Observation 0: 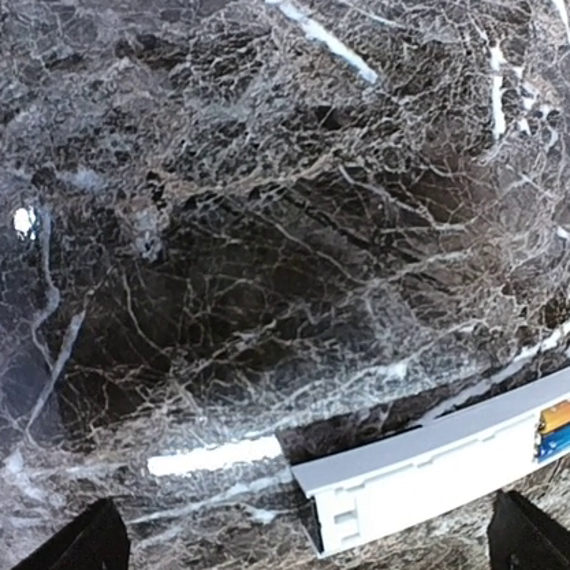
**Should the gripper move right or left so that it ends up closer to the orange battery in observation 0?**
Right.

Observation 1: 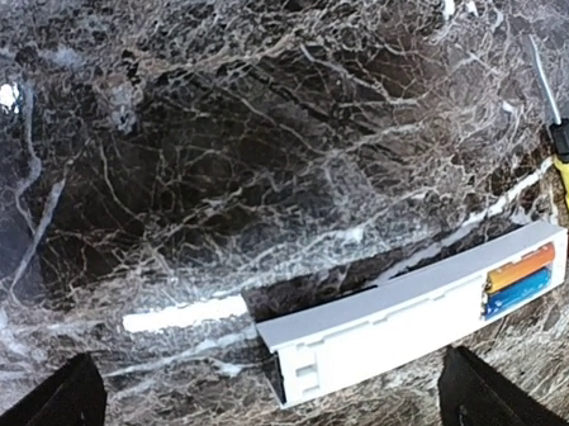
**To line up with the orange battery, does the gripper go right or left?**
Right.

